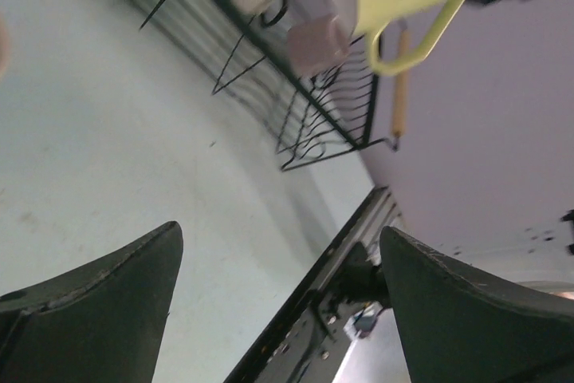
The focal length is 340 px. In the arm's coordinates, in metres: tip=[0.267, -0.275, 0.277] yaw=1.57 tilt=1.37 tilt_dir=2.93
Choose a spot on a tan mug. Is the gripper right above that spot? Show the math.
Tan mug: at (367, 16)
Going straight down, the gripper lands at: (83, 290)
Error right in the picture ≈ 0.047 m
Error up in the picture ≈ 0.144 m
Picture right, in the arm's axes = (cos(yaw), sin(yaw)) = (cos(1.57), sin(1.57)) = (0.001, 1.000)
Picture up, in the arm's axes = (-sin(yaw), cos(yaw)) = (-1.000, 0.001)
Move = error right × picture right + error up × picture up = 0.047 × (0.001, 1.000) + 0.144 × (-1.000, 0.001) = (-0.144, 0.047) m
Goal = tip + move = (0.267, -0.275) + (-0.144, 0.047) = (0.123, -0.228) m
Length of the move = √((-0.144)² + 0.047²) = 0.151 m
Lined up (within 0.02 m)? 0.151 ≥ 0.02, so no
